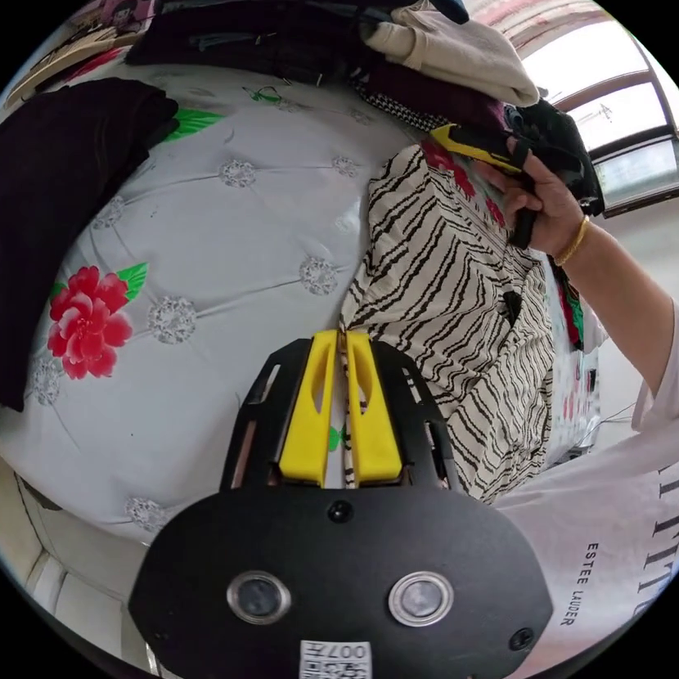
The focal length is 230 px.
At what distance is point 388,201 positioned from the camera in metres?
0.198

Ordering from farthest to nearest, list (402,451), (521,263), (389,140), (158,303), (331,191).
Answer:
(521,263) → (389,140) → (331,191) → (158,303) → (402,451)

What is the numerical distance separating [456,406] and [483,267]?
0.193m

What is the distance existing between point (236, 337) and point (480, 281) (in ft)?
0.827

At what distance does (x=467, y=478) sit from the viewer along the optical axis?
0.204m

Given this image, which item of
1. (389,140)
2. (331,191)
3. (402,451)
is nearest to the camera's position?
(402,451)

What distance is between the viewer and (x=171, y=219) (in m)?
0.127

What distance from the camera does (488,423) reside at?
0.743 ft

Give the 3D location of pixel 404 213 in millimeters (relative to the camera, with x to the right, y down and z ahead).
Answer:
(63, -123, 199)

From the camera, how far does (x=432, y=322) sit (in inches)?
7.99

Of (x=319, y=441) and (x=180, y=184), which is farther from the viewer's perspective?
(x=180, y=184)

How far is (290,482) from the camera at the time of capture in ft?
0.203

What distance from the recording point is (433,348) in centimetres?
20.7

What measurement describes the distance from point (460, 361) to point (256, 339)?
203 mm

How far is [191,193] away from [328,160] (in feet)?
0.454

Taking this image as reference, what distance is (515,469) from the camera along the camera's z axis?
27.3 cm

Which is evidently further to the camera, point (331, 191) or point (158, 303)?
point (331, 191)

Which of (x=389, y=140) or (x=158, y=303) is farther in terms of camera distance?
(x=389, y=140)

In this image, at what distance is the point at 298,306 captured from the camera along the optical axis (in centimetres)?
16.5

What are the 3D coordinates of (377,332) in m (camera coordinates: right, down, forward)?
(0.031, -0.006, 0.187)

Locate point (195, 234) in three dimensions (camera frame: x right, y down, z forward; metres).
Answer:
(-0.103, -0.074, 0.135)

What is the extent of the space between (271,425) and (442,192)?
0.352m

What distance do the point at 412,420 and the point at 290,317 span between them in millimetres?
114
